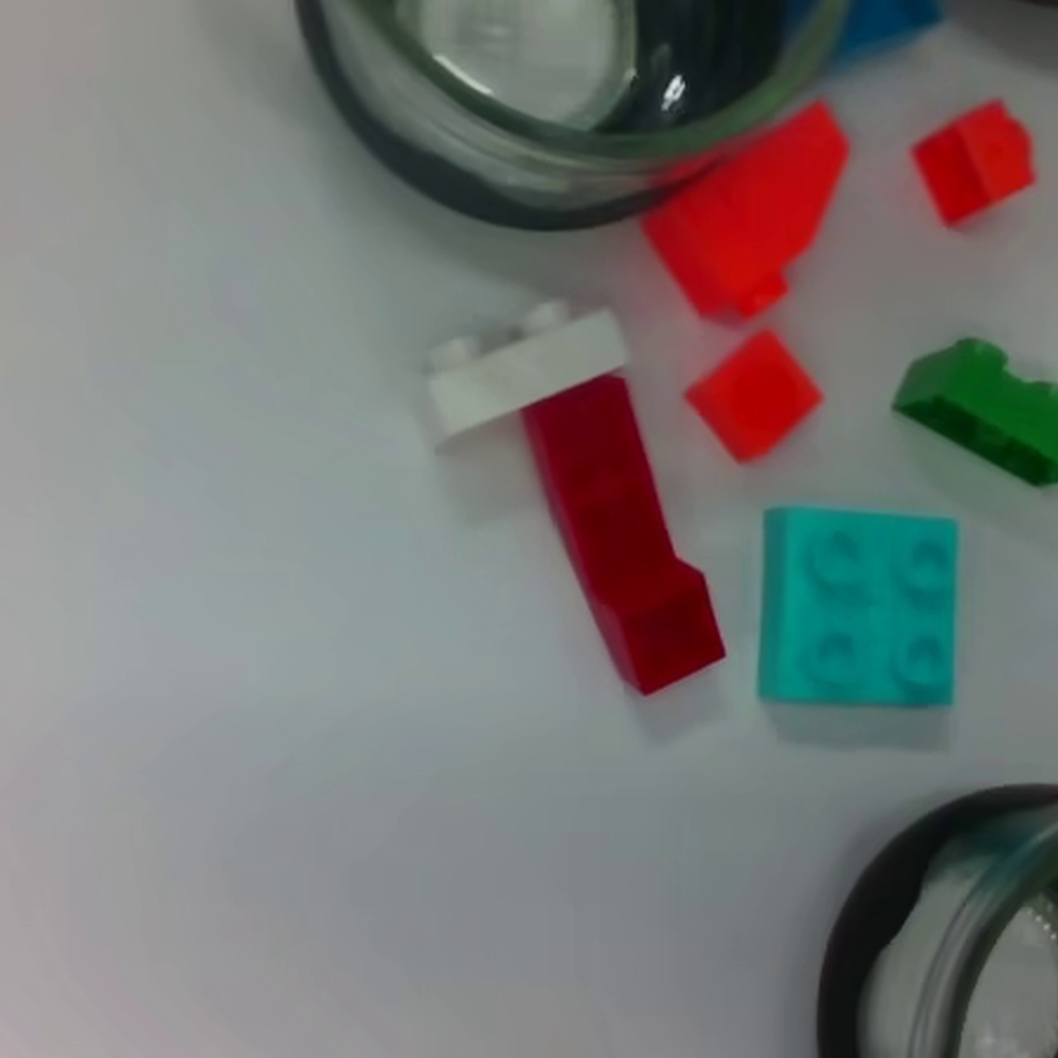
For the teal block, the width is 33 mm.
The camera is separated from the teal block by 240 mm.
